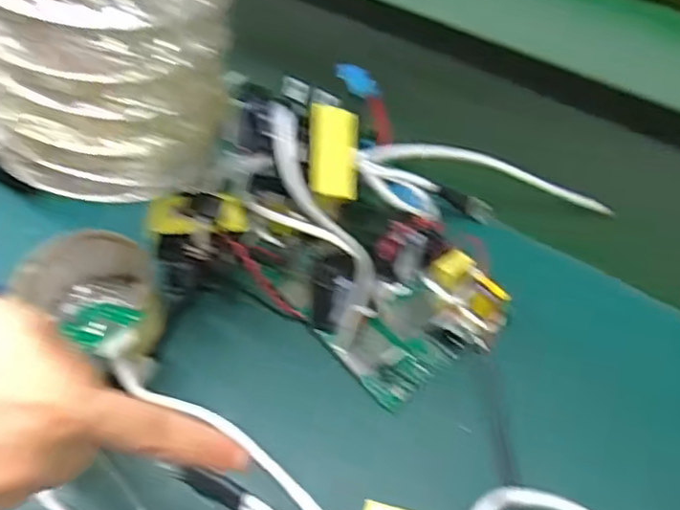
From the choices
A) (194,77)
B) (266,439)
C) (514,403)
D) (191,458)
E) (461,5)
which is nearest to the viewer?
(191,458)

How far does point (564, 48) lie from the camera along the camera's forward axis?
897mm

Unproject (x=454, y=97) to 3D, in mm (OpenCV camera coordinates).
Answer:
(173, -238, 951)

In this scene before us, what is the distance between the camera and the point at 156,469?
14.44 inches

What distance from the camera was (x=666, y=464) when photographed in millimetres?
406

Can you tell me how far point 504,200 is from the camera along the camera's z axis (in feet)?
3.034

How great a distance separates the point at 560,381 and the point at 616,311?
64 millimetres

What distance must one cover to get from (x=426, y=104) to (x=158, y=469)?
72.7 centimetres

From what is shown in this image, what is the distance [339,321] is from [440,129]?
0.627m

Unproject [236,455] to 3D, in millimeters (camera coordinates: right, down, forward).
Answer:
(-43, 83, 261)

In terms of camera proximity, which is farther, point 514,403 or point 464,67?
point 464,67

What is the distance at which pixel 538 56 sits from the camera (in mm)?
910

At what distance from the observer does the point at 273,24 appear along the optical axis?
917 mm

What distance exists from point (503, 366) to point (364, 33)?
0.625 meters

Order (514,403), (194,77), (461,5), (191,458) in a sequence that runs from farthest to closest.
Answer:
(461,5), (514,403), (194,77), (191,458)

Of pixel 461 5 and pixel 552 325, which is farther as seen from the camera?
pixel 461 5

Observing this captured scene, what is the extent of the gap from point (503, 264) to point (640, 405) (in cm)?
13.8

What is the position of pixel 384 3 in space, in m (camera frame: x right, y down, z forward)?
(0.065, -0.365, 0.913)

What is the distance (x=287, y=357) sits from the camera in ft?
1.412

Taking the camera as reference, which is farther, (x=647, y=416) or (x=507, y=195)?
(x=507, y=195)

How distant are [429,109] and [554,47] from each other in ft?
0.634

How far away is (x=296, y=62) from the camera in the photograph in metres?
0.949

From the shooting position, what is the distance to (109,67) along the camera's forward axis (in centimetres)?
27.8
